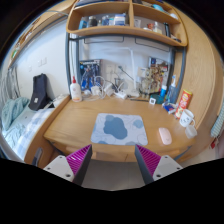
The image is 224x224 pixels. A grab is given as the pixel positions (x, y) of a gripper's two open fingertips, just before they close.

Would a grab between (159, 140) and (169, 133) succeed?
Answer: Yes

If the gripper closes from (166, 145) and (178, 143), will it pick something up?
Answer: No

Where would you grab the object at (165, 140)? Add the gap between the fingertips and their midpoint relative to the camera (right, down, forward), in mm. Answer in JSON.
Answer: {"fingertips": [[158, 139], [172, 138]], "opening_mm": 89, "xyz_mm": [271, 139, 365]}

